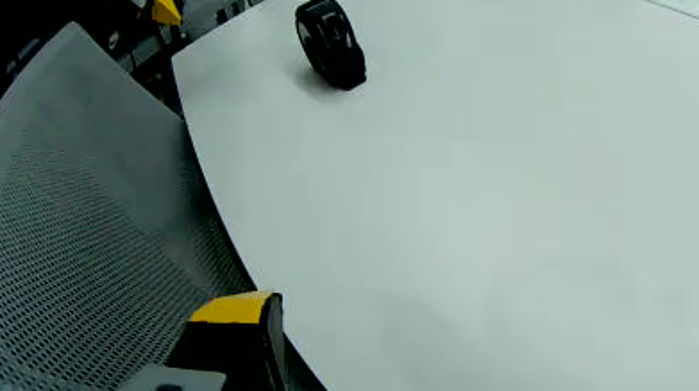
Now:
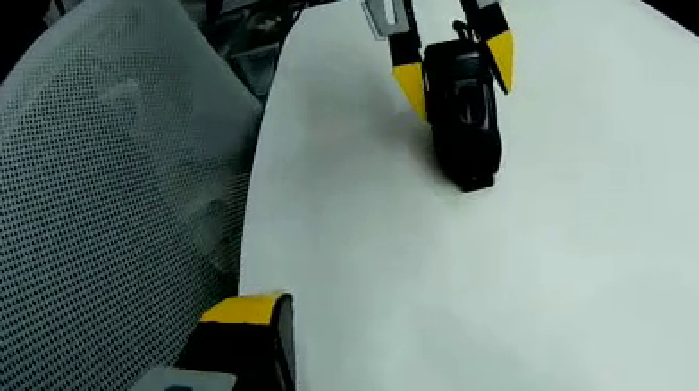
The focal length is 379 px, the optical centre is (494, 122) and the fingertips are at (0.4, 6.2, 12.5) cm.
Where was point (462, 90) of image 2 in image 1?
[328, 20]
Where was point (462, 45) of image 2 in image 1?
[322, 5]
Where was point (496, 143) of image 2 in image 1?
[360, 55]
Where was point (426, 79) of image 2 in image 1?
[302, 29]
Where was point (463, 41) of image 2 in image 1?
[322, 3]
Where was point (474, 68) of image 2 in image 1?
[332, 7]
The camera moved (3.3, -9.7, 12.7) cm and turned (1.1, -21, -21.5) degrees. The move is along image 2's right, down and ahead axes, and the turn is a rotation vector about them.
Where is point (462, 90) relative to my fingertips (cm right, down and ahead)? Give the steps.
In image 1: (328, 20)
Lens distortion: too large to triangulate
Estimated depth: about 24.9 cm
Right of the camera = (x - centre x) * depth / focal length = (462 - 494) * 24.9 / 379 = -2.1 cm
Down from the camera = (y - centre y) * depth / focal length = (90 - 122) * 24.9 / 379 = -2.1 cm
Offset = (right, down, depth) - fingertips = (-2.1, -2.1, 24.9) - (0.4, 6.2, 12.5) = (-2.5, -8.3, 12.4) cm
Is that point where the fingertips would close? no
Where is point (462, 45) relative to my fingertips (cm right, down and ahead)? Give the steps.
In image 1: (322, 5)
Lens distortion: too large to triangulate
Estimated depth: about 26.1 cm
Right of the camera = (x - centre x) * depth / focal length = (462 - 494) * 26.1 / 379 = -2.2 cm
Down from the camera = (y - centre y) * depth / focal length = (45 - 122) * 26.1 / 379 = -5.3 cm
Offset = (right, down, depth) - fingertips = (-2.2, -5.3, 26.1) - (0.4, 6.2, 12.5) = (-2.6, -11.5, 13.6) cm
Is that point where the fingertips would close? no
